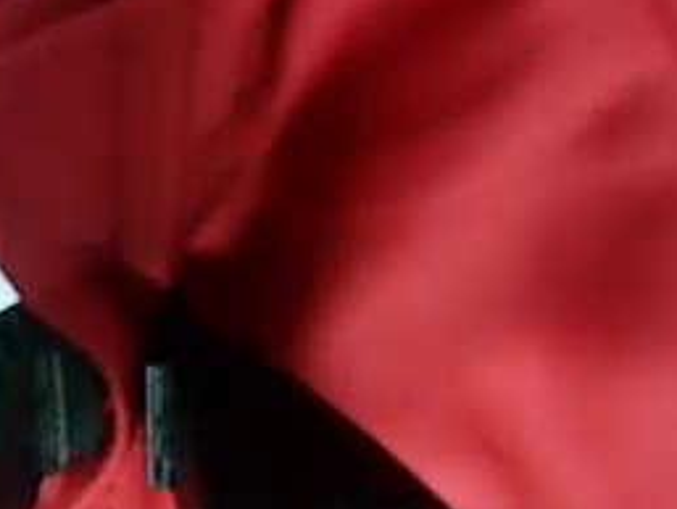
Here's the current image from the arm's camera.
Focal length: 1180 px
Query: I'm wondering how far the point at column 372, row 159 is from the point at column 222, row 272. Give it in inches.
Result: 0.8 inches
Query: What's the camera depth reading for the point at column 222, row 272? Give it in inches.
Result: 4.8 inches
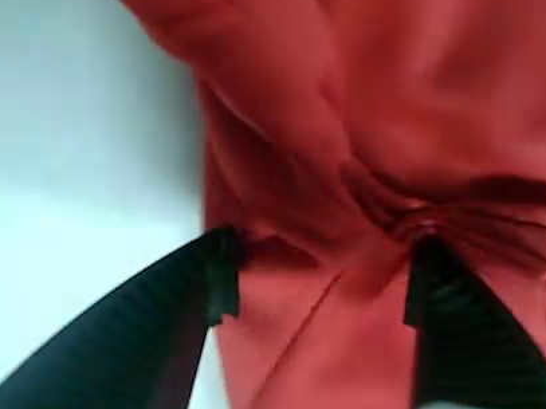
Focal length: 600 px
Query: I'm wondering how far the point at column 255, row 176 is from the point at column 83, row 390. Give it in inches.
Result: 2.0 inches
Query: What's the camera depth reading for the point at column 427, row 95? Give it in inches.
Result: 4.6 inches
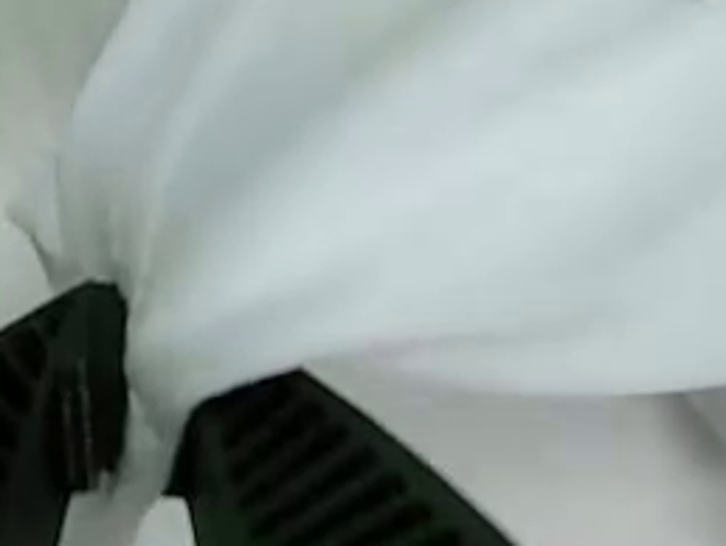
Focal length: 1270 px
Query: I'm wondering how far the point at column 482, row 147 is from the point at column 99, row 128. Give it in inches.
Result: 1.7 inches
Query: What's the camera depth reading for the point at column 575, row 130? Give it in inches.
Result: 5.7 inches
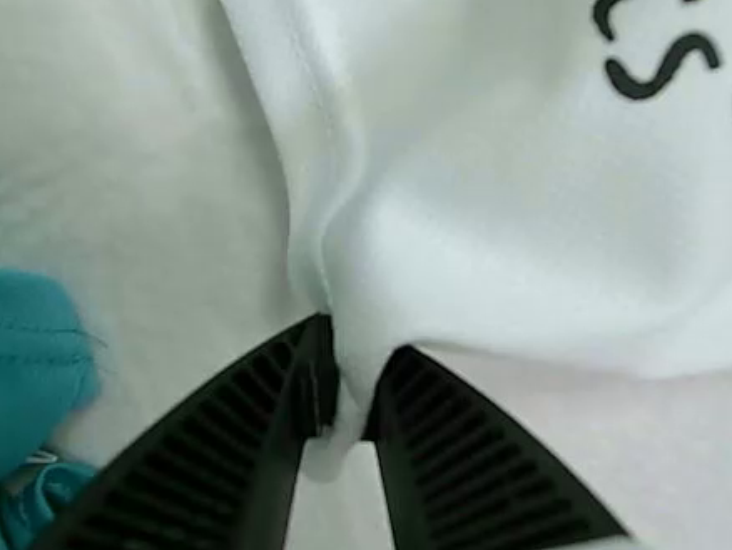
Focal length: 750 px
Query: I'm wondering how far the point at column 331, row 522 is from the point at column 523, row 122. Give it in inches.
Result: 4.1 inches
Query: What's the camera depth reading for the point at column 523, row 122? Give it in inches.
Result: 5.4 inches
